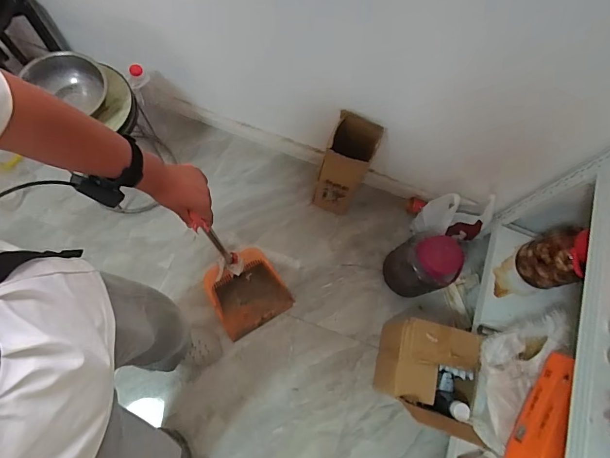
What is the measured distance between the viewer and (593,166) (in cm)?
100.0

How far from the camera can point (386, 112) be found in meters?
1.34

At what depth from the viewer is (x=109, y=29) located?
3.993 ft

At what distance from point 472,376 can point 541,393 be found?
17.8cm

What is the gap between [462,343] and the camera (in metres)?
1.14

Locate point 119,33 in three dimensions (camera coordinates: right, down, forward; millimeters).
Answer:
(-612, -645, 1225)

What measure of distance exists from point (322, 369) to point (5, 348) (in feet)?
3.65

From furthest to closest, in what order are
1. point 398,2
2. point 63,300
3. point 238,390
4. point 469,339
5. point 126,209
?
point 126,209 → point 238,390 → point 469,339 → point 398,2 → point 63,300

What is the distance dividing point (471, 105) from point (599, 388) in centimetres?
88.0

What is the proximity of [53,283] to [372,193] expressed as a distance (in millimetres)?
1303

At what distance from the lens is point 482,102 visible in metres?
1.22

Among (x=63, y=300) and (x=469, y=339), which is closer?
(x=63, y=300)

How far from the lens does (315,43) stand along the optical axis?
1067mm

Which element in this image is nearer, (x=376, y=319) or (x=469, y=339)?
(x=469, y=339)

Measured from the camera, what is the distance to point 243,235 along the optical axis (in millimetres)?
1489

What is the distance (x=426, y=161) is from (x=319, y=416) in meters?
1.02

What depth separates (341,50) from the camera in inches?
43.55

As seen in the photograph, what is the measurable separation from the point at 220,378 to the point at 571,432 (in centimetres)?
100.6

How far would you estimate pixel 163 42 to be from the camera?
47.09 inches

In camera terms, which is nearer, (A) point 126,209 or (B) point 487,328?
(B) point 487,328

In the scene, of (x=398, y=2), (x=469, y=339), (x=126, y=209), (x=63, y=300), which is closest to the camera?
(x=63, y=300)

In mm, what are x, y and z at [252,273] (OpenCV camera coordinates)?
(-198, 169, 1394)

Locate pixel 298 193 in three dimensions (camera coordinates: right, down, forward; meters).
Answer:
(-0.027, -0.145, 1.527)
